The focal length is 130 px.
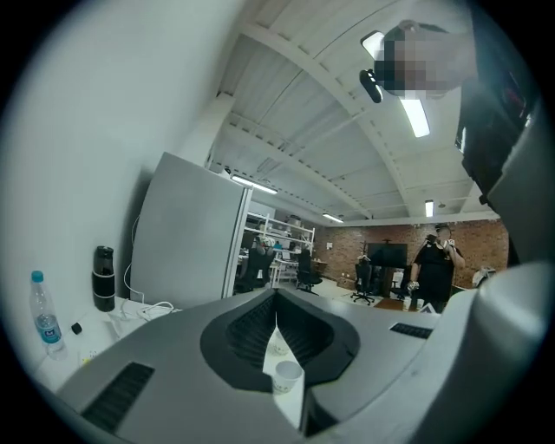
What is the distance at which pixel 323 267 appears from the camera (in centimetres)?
486.8

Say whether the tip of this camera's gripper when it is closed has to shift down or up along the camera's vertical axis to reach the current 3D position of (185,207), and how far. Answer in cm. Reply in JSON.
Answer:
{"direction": "up", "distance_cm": 12.6}

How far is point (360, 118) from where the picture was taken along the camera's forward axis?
1.188m

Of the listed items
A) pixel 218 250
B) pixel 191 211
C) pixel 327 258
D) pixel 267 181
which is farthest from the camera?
pixel 327 258

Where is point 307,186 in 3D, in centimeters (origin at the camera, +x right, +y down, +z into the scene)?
(83.8, -101.3, 355.5)

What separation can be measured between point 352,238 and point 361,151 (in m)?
3.341

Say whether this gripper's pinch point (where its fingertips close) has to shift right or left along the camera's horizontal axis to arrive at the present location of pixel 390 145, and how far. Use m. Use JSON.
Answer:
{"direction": "right", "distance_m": 1.808}

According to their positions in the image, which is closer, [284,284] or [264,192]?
[284,284]

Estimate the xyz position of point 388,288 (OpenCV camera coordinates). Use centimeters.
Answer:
(357.2, 213.2, 318.8)

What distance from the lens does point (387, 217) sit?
4.026 m

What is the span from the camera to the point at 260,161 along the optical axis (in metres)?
2.909

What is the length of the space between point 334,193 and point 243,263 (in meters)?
2.771

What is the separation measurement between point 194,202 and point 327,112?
6.391 ft

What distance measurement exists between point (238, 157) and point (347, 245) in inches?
178.84

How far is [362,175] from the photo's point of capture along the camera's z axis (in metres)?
2.539

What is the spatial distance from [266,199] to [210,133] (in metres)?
3.011

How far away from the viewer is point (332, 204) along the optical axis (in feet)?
14.342

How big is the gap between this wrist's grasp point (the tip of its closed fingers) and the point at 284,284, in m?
3.915

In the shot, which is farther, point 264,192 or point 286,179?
point 264,192

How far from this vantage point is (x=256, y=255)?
2197 millimetres

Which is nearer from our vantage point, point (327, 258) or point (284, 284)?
point (284, 284)

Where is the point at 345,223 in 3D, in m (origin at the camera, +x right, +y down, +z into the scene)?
(2.559, 0.048, 4.609)

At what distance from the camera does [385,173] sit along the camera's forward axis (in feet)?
7.164

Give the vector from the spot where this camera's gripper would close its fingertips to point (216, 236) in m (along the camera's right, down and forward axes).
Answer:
(-0.348, 0.026, 0.579)

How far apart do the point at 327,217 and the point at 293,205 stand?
137.2 cm

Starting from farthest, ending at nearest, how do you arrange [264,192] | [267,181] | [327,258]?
[327,258] > [264,192] > [267,181]

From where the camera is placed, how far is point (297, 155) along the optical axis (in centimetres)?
240.5
